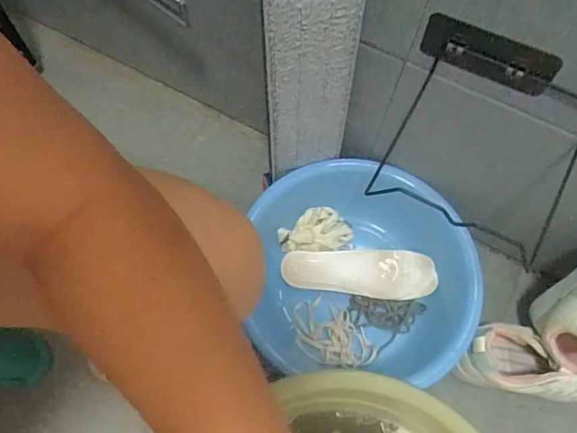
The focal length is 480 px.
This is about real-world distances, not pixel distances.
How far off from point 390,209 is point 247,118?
295 mm

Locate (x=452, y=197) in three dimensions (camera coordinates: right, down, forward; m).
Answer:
(0.245, -0.029, 0.714)

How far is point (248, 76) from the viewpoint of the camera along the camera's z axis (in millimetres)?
751

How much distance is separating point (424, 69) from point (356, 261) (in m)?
0.304

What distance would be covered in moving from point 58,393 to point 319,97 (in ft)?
1.711

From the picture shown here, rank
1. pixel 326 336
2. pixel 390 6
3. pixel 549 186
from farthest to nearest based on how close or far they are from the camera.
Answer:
pixel 326 336 > pixel 549 186 > pixel 390 6

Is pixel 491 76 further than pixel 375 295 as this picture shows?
No

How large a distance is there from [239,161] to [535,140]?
451mm

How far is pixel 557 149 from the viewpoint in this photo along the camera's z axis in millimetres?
546

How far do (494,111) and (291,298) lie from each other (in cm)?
37.7

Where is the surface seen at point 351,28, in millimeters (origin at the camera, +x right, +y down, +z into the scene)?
(66, -198, 505)

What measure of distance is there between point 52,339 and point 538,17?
68.6 cm

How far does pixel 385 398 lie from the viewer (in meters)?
0.536

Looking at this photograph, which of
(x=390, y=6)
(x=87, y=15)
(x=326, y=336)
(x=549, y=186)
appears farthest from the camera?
(x=87, y=15)

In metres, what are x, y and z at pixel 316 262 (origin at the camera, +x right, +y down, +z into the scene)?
(0.043, 0.070, 0.729)

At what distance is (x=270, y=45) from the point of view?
485mm

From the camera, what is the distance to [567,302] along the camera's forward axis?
611mm

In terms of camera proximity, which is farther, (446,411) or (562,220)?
(562,220)

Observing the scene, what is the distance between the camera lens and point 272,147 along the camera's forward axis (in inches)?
25.09

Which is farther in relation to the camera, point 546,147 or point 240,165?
point 240,165

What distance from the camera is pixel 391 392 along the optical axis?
52.6 centimetres

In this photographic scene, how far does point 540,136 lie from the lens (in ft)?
1.799

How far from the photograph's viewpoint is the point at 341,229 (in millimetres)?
750
